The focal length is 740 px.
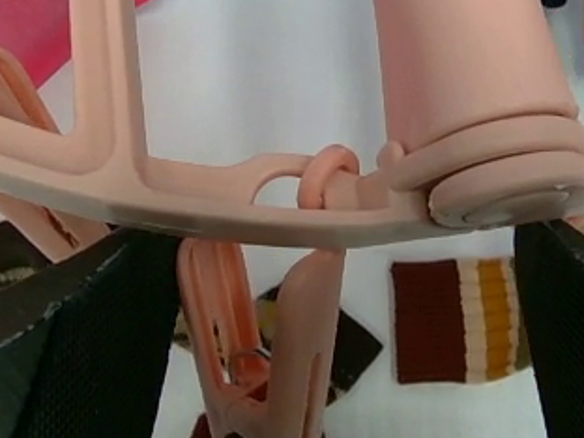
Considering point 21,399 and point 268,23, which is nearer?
point 21,399

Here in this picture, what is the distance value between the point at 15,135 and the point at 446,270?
0.360m

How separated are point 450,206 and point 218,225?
0.033 metres

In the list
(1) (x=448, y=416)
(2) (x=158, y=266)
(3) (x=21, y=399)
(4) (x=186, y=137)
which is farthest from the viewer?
(4) (x=186, y=137)

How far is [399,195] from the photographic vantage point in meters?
0.106

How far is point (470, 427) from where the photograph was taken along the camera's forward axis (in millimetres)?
417

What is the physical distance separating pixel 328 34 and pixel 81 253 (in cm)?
40.4

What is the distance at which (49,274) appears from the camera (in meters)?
0.109

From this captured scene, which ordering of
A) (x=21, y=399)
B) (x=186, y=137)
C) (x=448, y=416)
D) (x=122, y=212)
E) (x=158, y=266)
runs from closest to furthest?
(x=21, y=399) < (x=122, y=212) < (x=158, y=266) < (x=448, y=416) < (x=186, y=137)

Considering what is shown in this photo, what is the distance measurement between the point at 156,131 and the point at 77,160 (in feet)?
1.271

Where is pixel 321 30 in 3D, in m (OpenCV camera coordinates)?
(0.020, -0.130, 0.496)

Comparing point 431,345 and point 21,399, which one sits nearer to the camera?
point 21,399

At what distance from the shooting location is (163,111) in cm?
48.8

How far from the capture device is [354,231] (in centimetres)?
10.6

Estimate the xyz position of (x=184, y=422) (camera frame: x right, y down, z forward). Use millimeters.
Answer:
(-59, 112, 430)

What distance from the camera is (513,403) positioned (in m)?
0.418

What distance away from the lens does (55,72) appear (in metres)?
0.501

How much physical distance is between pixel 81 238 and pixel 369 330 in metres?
0.326

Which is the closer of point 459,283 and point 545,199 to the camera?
point 545,199

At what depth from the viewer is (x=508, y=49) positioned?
100 millimetres

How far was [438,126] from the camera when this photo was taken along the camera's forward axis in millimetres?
101

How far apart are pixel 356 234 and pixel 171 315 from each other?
0.048 meters

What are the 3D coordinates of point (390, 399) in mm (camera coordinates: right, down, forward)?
(56, 101, 425)
